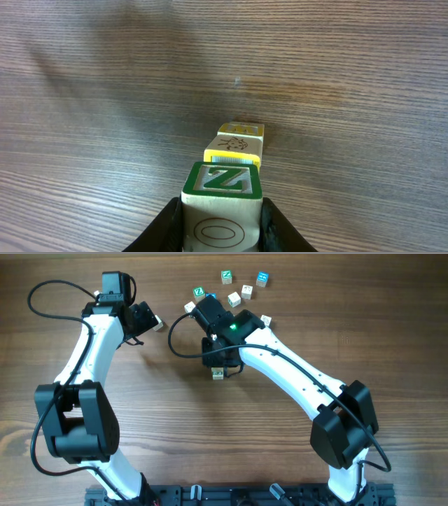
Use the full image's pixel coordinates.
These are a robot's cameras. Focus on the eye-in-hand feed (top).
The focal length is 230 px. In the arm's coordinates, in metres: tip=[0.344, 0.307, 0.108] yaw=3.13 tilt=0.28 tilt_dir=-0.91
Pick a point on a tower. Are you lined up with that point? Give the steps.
Tower: at (234, 148)
Where the gripper would land: (221, 208)
Offset right in the picture ≈ 0.002 m
Offset up in the picture ≈ 0.017 m
Picture right, in the arm's axes = (cos(yaw), sin(yaw)) = (cos(3.13), sin(3.13)) = (-1.000, 0.012)
Picture up, in the arm's axes = (-sin(yaw), cos(yaw)) = (-0.012, -1.000)
Move = offset right × picture right + offset up × picture up = 0.002 × (-1.000, 0.012) + 0.017 × (-0.012, -1.000) = (-0.002, -0.017) m
Goal = tip + move = (0.344, 0.307) + (-0.002, -0.017) = (0.342, 0.290) m
Length of the move = √((-0.002)² + (-0.017)²) = 0.017 m
Lined up (within 0.02 m)? 0.017 < 0.02, so yes
